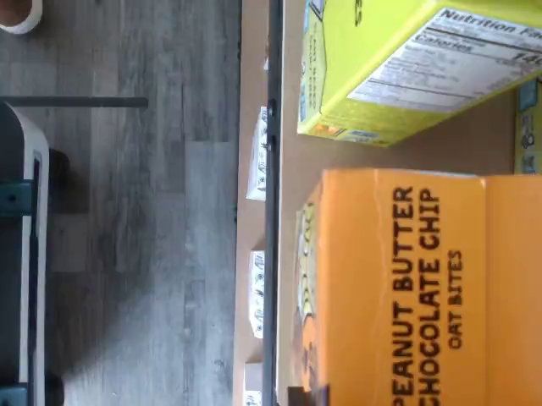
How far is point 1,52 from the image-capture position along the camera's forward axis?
95.2 centimetres

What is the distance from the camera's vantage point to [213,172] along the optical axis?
3.205ft

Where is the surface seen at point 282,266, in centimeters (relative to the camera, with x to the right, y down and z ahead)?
(0.2, 2.7, 25.6)

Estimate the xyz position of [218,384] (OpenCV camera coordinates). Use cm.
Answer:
(-11.0, 31.9, 94.9)

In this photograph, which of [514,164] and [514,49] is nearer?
[514,49]

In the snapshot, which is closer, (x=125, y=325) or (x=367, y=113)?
(x=367, y=113)

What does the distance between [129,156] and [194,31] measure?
27.3 centimetres

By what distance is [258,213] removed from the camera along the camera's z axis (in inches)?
35.62

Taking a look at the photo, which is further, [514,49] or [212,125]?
[212,125]

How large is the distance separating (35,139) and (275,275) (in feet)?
1.686

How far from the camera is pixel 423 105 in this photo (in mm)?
188

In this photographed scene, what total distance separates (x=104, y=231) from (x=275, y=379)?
2.485 feet

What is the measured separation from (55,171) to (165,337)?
354 millimetres

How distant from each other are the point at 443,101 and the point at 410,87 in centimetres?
1.8

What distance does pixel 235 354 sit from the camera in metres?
0.889

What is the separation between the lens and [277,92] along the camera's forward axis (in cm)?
27.6

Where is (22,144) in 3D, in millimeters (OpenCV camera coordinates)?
(-310, -83, 624)

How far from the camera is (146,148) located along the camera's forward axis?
3.165 feet

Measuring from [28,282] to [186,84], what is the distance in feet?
1.640

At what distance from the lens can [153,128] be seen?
38.14 inches

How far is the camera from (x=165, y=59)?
98.1cm

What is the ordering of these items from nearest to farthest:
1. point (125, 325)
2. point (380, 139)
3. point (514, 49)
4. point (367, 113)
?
1. point (514, 49)
2. point (367, 113)
3. point (380, 139)
4. point (125, 325)

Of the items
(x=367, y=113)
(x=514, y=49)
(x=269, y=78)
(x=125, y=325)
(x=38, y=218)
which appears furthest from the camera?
(x=125, y=325)
